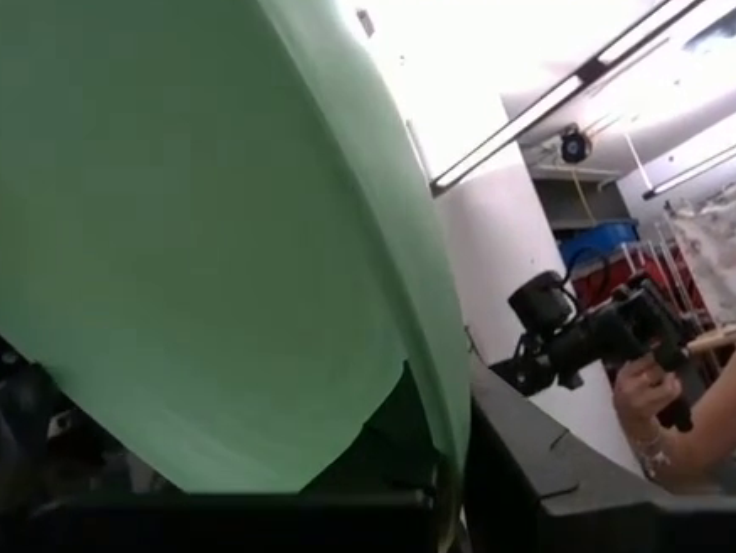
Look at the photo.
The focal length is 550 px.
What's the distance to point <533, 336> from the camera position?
50.2 cm
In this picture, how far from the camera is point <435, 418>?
6.7 cm
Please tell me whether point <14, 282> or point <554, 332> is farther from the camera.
point <554, 332>
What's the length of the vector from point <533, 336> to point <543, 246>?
221.2 cm
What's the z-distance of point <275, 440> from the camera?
15.4 cm
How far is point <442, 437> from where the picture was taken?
6.8 cm
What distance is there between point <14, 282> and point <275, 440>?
9.6 cm
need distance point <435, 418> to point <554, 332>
45.8 cm
